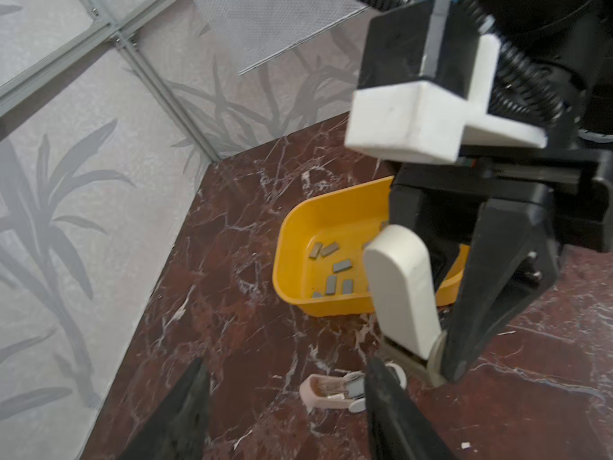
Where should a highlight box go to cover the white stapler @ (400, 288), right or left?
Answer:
right
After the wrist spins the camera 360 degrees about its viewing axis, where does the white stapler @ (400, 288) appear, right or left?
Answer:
right
